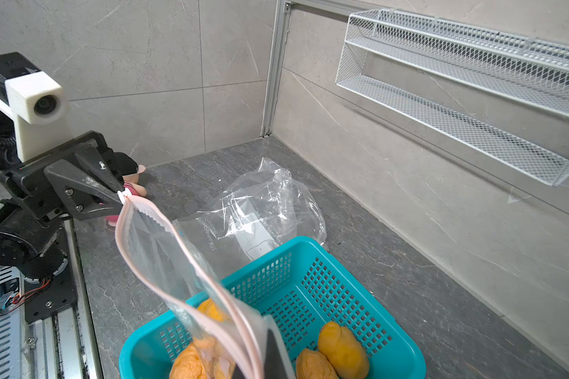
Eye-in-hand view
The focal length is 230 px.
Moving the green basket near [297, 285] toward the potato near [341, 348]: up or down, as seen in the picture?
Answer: down
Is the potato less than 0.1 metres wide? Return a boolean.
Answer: True
